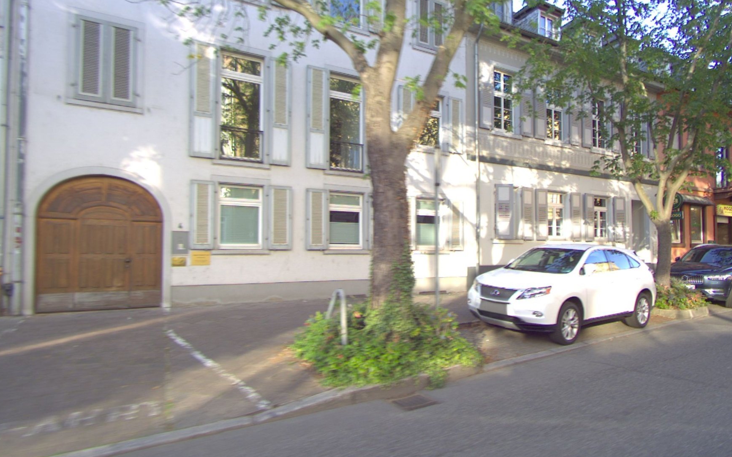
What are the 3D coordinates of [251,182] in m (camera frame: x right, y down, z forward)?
(-2.84, -1.10, 10.53)

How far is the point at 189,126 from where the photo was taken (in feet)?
31.9

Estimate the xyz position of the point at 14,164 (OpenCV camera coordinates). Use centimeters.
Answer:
(-668, -117, 827)

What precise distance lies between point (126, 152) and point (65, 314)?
11.0ft

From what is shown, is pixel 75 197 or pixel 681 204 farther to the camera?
pixel 681 204

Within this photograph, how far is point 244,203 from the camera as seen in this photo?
10.5 metres

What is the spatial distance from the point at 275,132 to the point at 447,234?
5878 millimetres

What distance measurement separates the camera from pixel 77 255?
351 inches

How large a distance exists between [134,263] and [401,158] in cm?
688

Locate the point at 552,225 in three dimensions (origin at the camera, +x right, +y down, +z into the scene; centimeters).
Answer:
(701, -11, 1531)

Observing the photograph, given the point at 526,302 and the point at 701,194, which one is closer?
the point at 526,302

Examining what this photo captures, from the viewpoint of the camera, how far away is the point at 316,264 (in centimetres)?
1101

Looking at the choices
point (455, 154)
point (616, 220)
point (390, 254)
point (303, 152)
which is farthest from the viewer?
point (616, 220)

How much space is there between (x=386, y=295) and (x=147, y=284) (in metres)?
6.53

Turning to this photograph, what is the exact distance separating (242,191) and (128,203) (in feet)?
7.95

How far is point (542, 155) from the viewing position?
14939 millimetres

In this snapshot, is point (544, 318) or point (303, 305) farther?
point (303, 305)

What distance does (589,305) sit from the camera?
752 centimetres

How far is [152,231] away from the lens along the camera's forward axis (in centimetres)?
951

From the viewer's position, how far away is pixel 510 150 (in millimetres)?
14264

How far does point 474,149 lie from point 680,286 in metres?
6.78

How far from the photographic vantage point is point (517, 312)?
275 inches

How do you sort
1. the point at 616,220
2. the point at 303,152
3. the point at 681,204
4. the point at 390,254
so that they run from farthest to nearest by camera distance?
1. the point at 681,204
2. the point at 616,220
3. the point at 303,152
4. the point at 390,254
